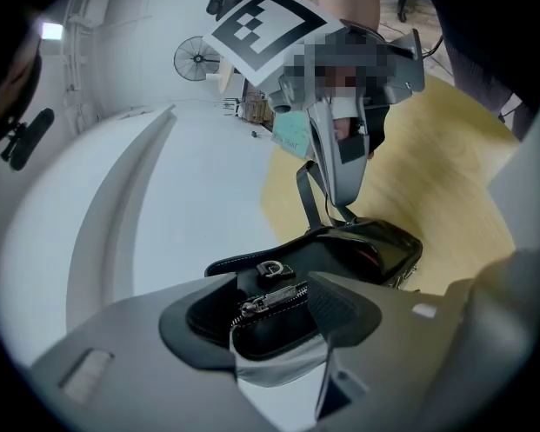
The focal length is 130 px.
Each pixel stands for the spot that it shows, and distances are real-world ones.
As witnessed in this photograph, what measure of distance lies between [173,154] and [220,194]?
1.924ft

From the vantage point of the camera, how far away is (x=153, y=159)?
2.295 ft

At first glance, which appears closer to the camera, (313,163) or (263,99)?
(313,163)

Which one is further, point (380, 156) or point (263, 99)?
point (263, 99)

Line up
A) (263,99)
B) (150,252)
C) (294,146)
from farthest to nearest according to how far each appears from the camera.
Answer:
(263,99) > (150,252) > (294,146)

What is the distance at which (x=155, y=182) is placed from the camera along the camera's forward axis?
0.582 metres

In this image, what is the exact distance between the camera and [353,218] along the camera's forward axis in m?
0.246

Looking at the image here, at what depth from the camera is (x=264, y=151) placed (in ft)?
3.586

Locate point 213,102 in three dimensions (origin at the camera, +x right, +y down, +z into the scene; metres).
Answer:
(-1.018, -2.046, 1.780)

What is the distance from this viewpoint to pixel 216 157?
86.0 cm

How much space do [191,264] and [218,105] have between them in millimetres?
2690

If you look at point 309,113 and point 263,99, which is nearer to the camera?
point 309,113

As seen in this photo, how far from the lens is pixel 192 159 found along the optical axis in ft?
2.587

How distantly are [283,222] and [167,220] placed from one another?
49.8cm

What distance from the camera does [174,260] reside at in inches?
15.68

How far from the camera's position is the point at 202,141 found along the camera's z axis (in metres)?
0.989

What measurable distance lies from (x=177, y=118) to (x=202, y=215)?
183.5 cm

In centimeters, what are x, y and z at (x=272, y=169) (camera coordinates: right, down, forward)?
(1.1, -18.5, 50.6)

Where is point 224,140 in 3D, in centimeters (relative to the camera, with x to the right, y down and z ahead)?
(-42.2, -70.4, 107.8)

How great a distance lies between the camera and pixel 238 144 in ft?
3.514

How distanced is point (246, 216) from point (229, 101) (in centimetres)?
208.5

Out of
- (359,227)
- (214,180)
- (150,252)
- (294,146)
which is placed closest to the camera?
(359,227)

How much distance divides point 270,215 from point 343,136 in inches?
20.43
